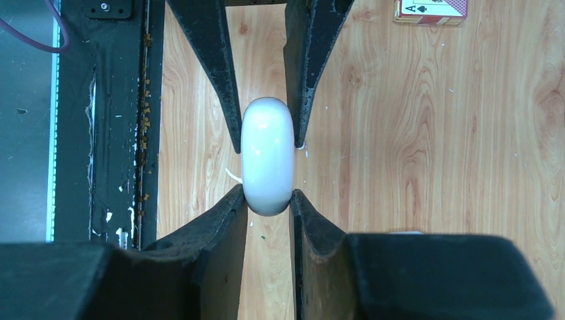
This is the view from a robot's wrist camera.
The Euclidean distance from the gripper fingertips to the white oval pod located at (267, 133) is 0.046 meters.
